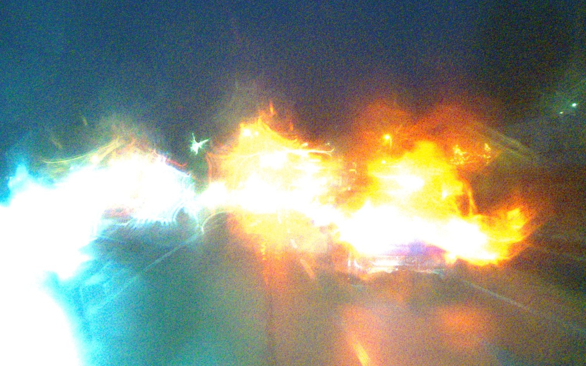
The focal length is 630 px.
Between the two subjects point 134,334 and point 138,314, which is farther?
point 138,314

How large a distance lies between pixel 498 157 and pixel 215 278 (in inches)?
924

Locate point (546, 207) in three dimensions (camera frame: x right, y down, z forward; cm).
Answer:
(965, 91, 2448)

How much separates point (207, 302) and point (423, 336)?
2996 mm

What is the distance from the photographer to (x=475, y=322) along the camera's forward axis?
24.8 ft

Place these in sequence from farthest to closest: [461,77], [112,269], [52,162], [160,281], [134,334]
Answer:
[52,162] > [461,77] > [112,269] > [160,281] > [134,334]

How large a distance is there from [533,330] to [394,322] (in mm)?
1545

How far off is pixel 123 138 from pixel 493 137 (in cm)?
3674

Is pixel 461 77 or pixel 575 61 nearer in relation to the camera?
pixel 575 61

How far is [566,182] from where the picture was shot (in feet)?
78.0

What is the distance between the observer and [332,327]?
712 centimetres

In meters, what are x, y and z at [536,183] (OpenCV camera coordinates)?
(9.52, 0.00, 25.13)

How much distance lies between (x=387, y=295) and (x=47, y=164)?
211 ft

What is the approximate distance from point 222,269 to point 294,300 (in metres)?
3.16

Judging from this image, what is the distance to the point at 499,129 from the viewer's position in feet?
101

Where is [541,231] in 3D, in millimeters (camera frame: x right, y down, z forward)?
(9471, 1744, 24431)

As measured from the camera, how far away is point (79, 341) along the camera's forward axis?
640 centimetres

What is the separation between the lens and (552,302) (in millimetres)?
8634

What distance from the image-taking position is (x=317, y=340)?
6607 mm

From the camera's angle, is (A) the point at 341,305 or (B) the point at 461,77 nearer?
(A) the point at 341,305

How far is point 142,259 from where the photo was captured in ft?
43.8

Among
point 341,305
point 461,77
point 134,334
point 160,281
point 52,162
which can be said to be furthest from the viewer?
point 52,162

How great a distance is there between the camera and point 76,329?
6765 millimetres
